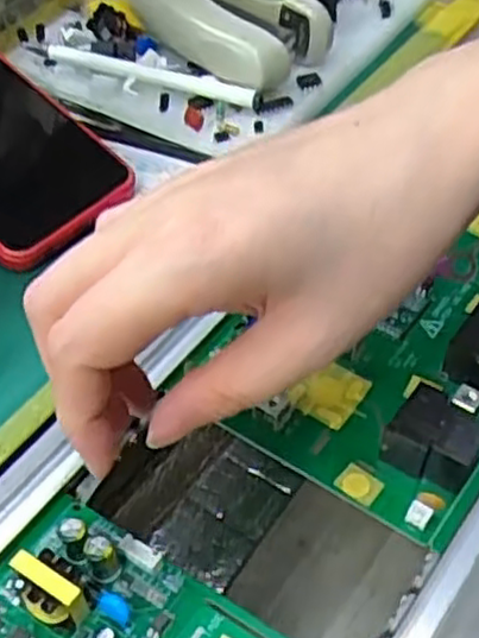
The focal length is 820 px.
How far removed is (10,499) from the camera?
285mm

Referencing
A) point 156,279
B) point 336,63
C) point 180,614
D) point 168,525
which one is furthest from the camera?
point 336,63

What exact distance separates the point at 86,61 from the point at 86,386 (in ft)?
0.89

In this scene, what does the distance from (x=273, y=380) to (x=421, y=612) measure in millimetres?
109

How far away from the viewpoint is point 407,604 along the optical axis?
10.76 inches

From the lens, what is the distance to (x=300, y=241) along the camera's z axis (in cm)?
20.0

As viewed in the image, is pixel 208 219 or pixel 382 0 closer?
pixel 208 219

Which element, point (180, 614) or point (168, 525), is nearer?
point (180, 614)

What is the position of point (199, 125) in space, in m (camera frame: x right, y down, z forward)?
(-0.020, -0.092, 0.409)

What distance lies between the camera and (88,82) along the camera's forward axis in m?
0.43

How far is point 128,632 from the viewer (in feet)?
0.86

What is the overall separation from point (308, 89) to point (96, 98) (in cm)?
10.6

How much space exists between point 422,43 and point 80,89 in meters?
0.19

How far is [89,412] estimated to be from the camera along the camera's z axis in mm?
212

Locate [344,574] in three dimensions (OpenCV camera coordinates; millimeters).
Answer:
(51, 123, 386)

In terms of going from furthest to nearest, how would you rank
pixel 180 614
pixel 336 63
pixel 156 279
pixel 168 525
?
pixel 336 63, pixel 168 525, pixel 180 614, pixel 156 279

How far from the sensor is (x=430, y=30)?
1.569 ft

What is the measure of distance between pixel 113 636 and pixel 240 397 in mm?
99

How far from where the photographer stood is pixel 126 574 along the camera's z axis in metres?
0.28

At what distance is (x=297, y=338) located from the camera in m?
0.21

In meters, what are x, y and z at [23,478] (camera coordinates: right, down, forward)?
(-0.077, 0.057, 0.288)

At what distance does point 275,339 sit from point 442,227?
0.05 m

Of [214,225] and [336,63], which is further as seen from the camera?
[336,63]
